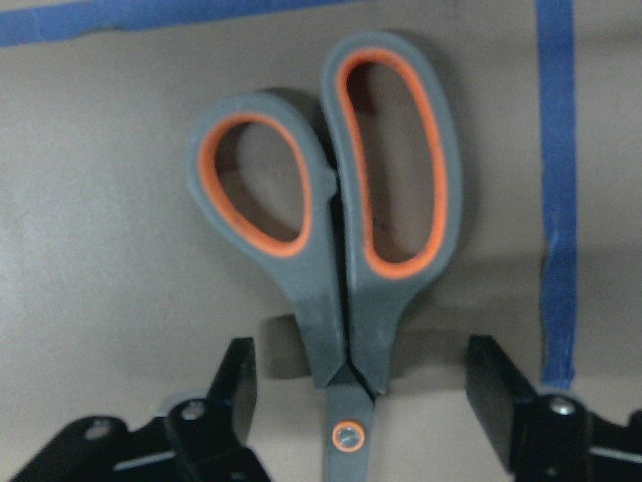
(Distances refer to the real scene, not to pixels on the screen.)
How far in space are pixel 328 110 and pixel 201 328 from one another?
0.082m

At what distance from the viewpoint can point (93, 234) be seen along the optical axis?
153 mm

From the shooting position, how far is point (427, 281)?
0.457ft

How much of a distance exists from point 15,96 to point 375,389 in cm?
14.8

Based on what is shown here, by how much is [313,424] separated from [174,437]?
0.072 meters

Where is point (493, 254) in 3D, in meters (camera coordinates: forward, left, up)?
(0.144, -0.052, -0.005)

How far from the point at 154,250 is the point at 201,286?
1.9 cm

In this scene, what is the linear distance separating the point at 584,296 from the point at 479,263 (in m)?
0.034

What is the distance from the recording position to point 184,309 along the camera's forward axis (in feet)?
0.506

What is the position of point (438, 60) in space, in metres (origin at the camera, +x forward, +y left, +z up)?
(0.137, -0.033, 0.053)

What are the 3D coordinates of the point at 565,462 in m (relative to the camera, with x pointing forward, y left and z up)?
(0.085, -0.044, -0.041)

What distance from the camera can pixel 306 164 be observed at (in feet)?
0.446

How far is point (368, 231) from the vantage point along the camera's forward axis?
138 millimetres

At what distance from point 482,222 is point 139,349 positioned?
12.0 cm

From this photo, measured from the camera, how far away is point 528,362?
148 mm

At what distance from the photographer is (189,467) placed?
0.085 metres

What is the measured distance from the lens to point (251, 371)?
133 millimetres

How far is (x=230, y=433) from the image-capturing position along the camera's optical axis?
9.4cm
